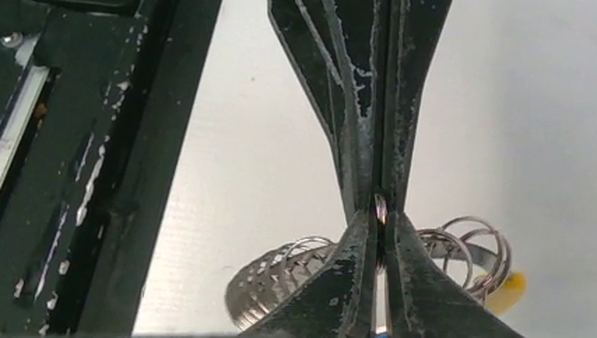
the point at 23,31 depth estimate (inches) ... 15
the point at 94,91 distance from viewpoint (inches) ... 15
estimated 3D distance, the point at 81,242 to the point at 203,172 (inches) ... 3
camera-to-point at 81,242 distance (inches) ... 13
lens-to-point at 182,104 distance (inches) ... 15
